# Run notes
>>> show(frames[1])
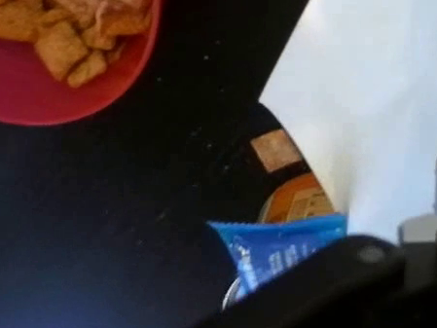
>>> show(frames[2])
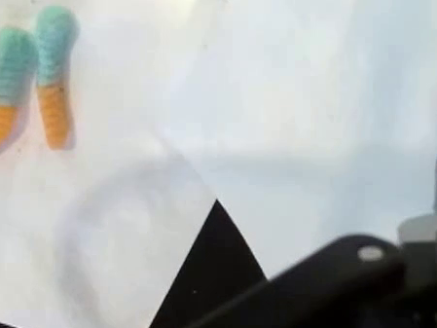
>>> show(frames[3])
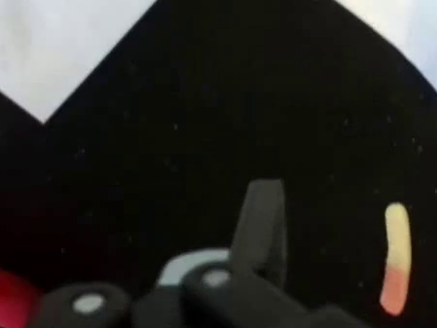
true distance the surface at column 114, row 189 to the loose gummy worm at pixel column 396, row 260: 13.1 cm
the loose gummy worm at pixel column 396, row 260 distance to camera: 32.5 cm
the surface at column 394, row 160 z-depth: 30.6 cm
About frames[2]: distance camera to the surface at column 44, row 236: 31.6 cm
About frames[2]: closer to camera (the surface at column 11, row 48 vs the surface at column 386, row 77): the surface at column 386, row 77
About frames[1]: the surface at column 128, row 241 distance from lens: 38.9 cm
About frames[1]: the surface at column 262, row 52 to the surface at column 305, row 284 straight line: 20.7 cm
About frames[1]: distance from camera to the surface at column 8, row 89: 31.0 cm
